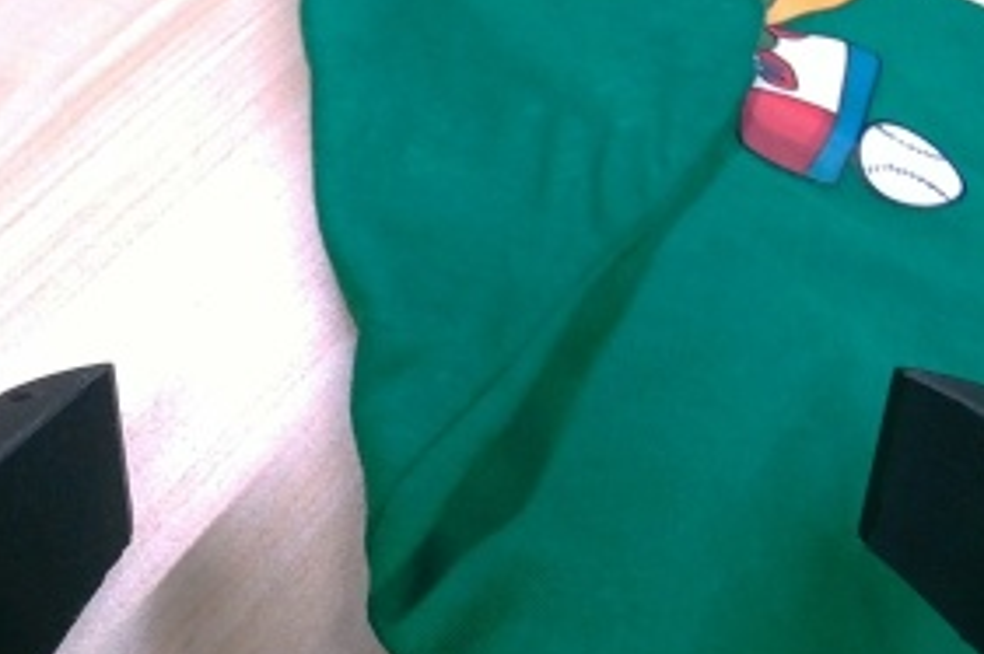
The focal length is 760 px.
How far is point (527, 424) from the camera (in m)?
0.111
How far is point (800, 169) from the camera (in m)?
0.133
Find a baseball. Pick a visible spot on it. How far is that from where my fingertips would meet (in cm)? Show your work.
Where the fingertips would meet: at (492, 389), depth ≈ 11.4 cm
Baseball: at (915, 166), depth ≈ 13.3 cm
Ahead = object depth - fingertip depth = 13.3 - 11.4 = 1.9 cm
Right of the fingertips ≈ 7.6 cm
Down from the fingertips ≈ -3.8 cm
Total distance = sqrt(ahead^2 + right^2 + down^2) = sqrt(1.9^2 + 7.6^2 + (-3.8)^2) = 8.7 cm
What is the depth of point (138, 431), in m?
0.115
